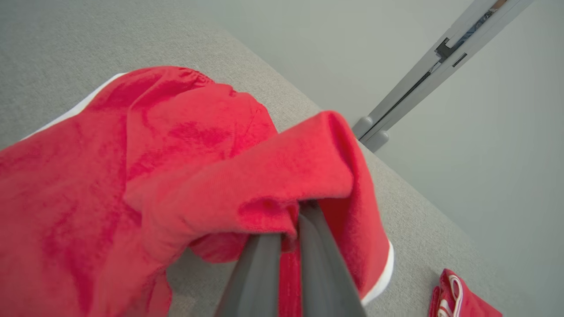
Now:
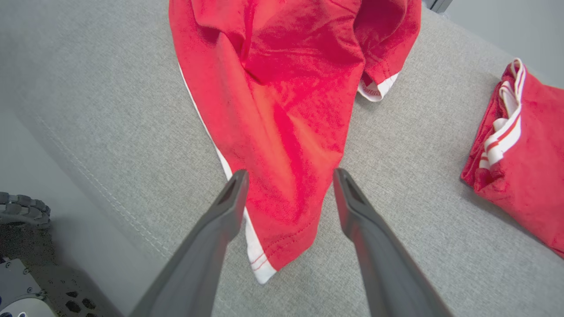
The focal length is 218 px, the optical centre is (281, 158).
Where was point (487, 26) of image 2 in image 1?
[419, 153]
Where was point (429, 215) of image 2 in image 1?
out of view
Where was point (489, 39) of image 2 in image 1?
[420, 164]
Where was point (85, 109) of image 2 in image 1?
out of view
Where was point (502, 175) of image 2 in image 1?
out of view
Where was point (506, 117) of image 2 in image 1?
out of view
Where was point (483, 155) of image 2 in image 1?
out of view
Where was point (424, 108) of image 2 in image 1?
out of view
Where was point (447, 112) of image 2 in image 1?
out of view
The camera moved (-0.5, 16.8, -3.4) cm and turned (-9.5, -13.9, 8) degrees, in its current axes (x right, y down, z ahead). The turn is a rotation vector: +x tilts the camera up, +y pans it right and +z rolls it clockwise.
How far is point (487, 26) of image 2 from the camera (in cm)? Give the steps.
Match in image 1: (419, 153)
Lens distortion: too large to triangulate
Depth ≈ 53.2 cm
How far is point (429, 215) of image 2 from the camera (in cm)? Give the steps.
Match in image 1: out of view, so can't triangulate
Depth ≈ 17.4 cm
